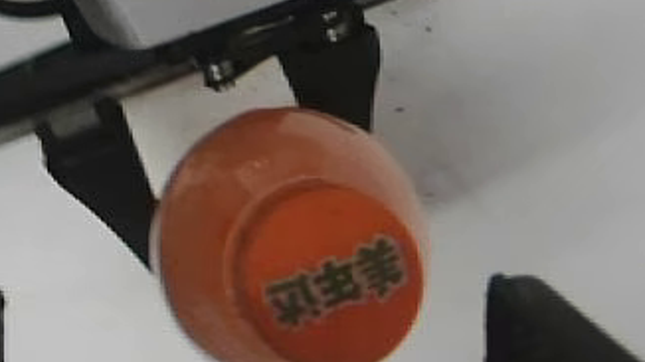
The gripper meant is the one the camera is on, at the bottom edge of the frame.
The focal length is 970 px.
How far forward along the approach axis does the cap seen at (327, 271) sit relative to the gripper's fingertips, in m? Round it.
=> 0.03 m.
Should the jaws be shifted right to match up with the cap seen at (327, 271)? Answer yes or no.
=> Yes
